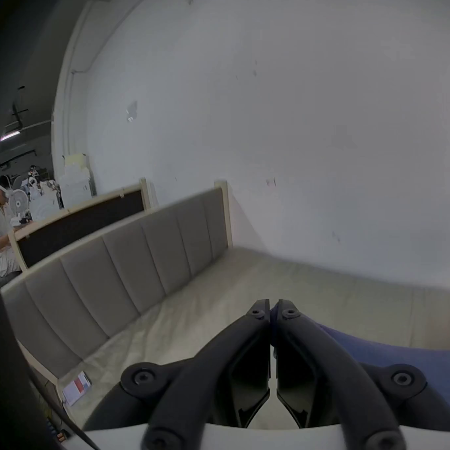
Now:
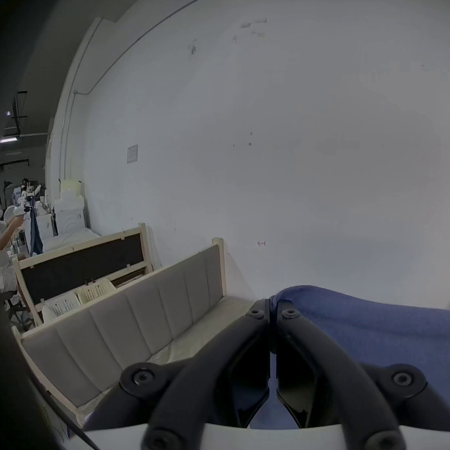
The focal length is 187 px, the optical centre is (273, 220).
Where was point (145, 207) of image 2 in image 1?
[146, 162]
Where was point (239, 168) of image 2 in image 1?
[242, 98]
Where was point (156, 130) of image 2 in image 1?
[154, 81]
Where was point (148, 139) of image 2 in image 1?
[147, 92]
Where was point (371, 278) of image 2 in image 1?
[401, 223]
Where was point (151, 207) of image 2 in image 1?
[151, 161]
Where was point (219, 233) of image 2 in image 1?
[223, 177]
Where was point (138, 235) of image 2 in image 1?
[139, 192]
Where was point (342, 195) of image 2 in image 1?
[365, 118]
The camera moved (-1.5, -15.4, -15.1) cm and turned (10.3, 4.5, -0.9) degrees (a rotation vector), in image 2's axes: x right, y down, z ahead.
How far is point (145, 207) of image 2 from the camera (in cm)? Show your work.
In image 1: (146, 162)
Lens distortion: too large to triangulate
Depth ≈ 139.0 cm
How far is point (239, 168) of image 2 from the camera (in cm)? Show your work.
In image 1: (242, 98)
Lens distortion: too large to triangulate
Depth ≈ 99.9 cm
